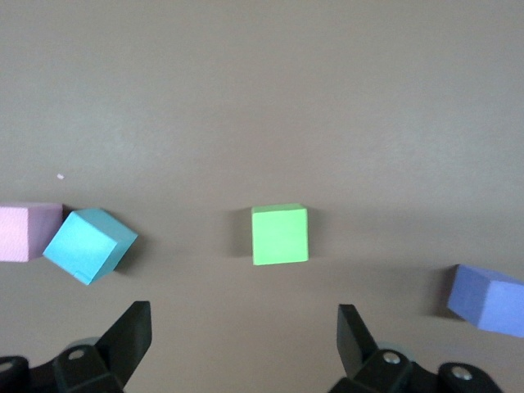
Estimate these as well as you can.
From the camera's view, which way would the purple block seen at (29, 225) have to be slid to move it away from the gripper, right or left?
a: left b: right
a

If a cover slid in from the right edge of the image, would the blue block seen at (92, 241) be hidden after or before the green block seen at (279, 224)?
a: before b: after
b

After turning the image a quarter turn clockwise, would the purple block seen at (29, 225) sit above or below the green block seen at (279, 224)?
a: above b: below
a

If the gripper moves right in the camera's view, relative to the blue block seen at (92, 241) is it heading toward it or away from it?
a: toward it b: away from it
b

